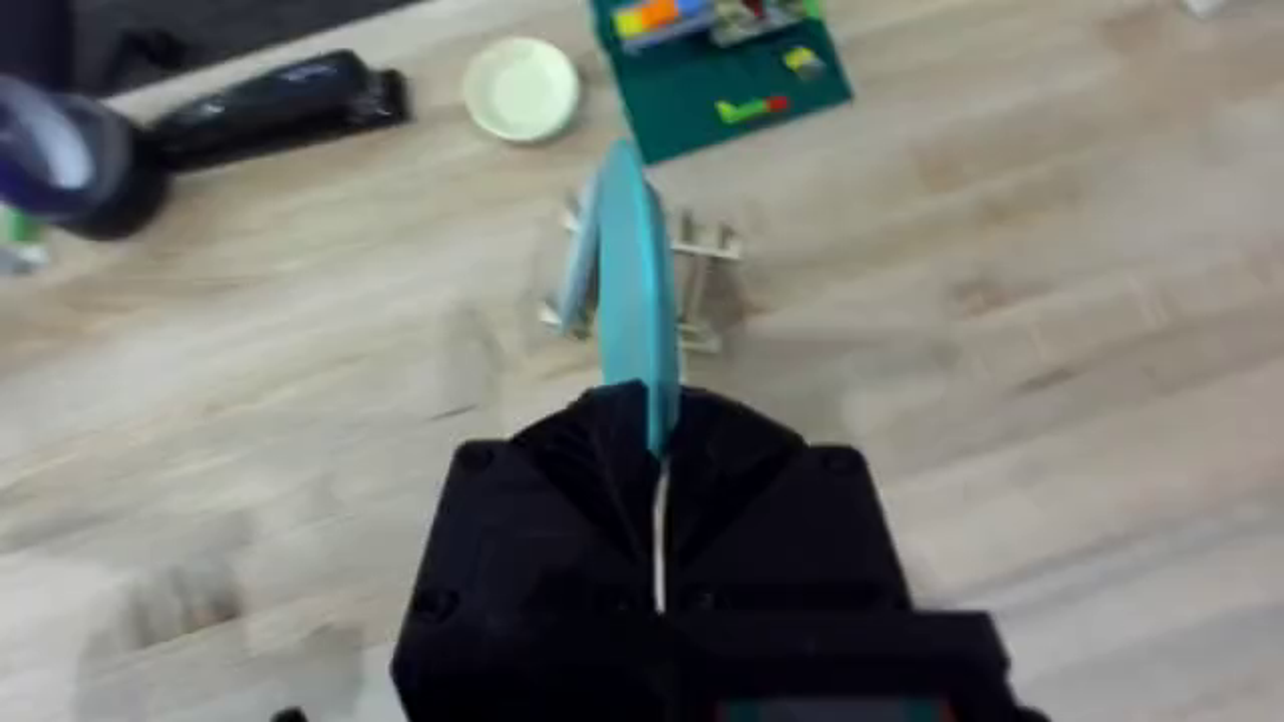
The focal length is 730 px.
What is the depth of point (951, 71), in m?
0.537
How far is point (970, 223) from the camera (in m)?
0.520
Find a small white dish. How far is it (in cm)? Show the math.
Position in the image: (518, 79)
Opposite edges: (464, 90), (580, 90)
Size in pixels = 580 - 464 = 116 px
Physical size ≈ 8.5 cm
Depth = focal length * physical size / size in pixels = 730 * 8.5 / 116 = 53.5 cm
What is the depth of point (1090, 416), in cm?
49.8
